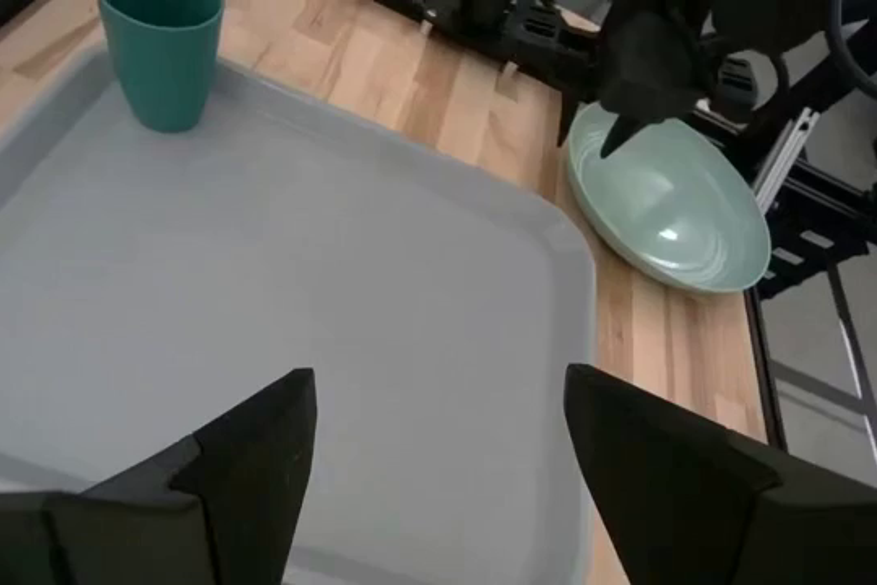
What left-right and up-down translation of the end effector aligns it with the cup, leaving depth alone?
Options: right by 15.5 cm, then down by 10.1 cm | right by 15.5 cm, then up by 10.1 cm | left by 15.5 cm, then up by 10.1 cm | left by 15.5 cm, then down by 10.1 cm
left by 15.5 cm, then up by 10.1 cm
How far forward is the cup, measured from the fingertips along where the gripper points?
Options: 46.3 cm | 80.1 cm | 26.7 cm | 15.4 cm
26.7 cm
